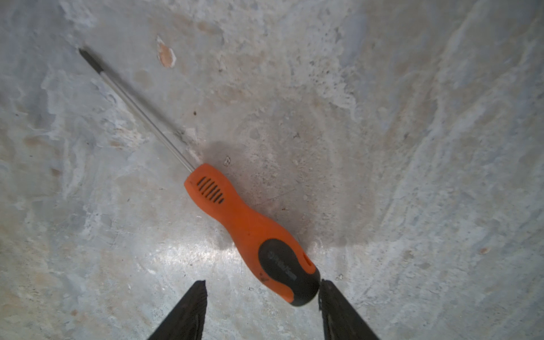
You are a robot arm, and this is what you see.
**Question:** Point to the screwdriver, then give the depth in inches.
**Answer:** (235, 214), 3.8 in

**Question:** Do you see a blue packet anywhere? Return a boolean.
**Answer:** False

